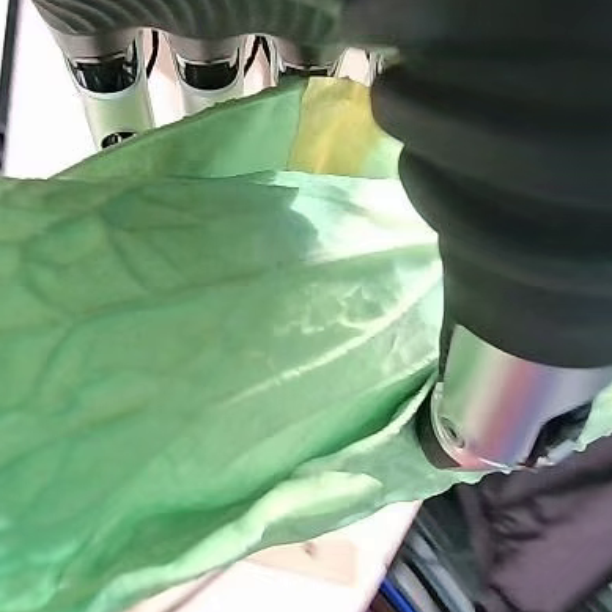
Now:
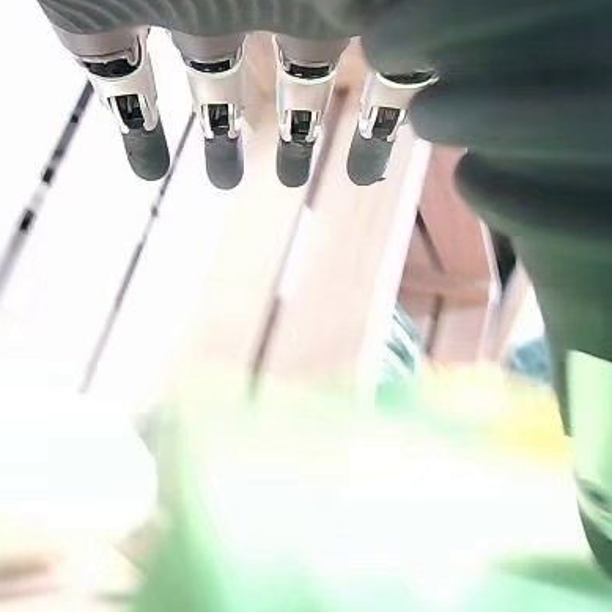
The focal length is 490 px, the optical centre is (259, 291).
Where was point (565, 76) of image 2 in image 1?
on the gripper
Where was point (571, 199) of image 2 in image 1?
on the gripper
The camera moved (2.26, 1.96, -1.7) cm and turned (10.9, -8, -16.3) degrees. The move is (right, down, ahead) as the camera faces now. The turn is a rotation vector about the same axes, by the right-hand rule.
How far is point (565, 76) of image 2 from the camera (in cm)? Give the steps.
In image 1: it moves with the camera, so can't triangulate
Depth ~ 4.6 cm
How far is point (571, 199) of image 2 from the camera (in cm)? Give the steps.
In image 1: it moves with the camera, so can't triangulate
Depth ~ 5.5 cm
